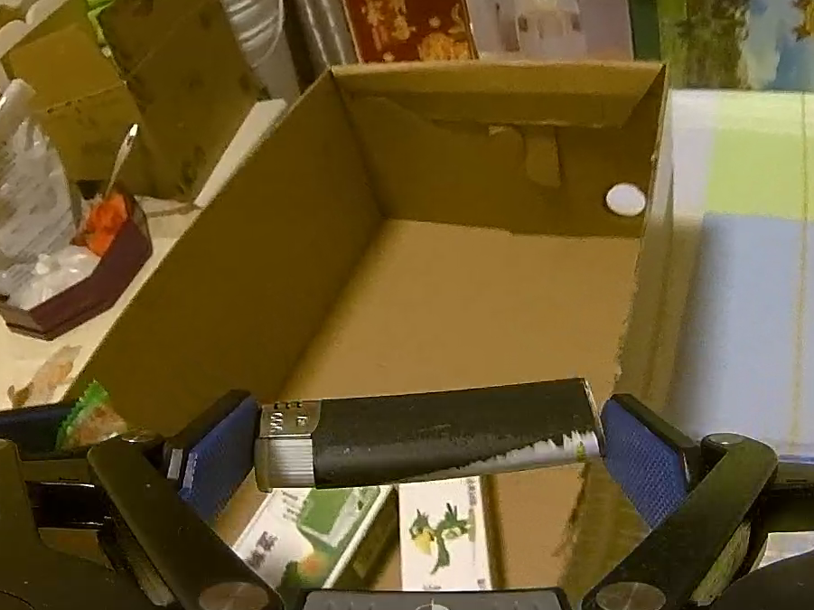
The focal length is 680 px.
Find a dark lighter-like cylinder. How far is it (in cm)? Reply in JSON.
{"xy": [515, 427], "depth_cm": 13.4}
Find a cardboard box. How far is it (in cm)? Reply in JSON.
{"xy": [173, 75], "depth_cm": 116.6}
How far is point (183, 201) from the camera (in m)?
1.183
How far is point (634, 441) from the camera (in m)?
0.117
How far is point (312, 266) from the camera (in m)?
0.419
